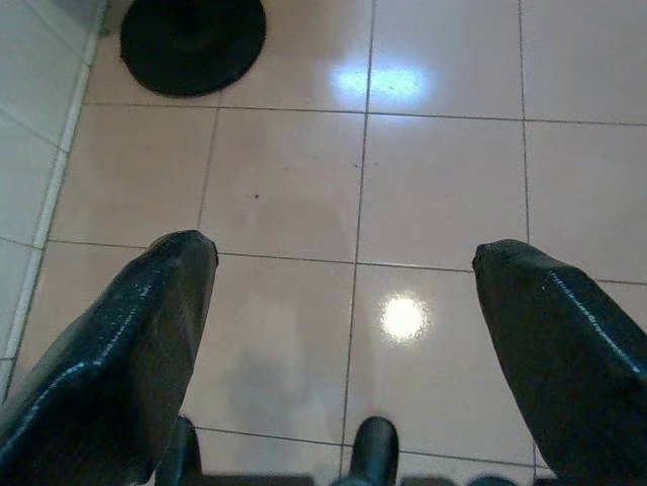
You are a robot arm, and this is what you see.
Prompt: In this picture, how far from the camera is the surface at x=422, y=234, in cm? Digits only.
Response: 70.9

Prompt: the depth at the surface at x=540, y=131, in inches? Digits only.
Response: 29.1

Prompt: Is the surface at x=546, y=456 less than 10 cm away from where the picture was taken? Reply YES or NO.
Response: YES.

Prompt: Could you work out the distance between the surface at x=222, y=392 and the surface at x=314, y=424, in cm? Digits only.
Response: 15.9

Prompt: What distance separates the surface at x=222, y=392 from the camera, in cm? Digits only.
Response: 67.1

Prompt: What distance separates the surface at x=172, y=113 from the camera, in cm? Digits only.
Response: 81.0

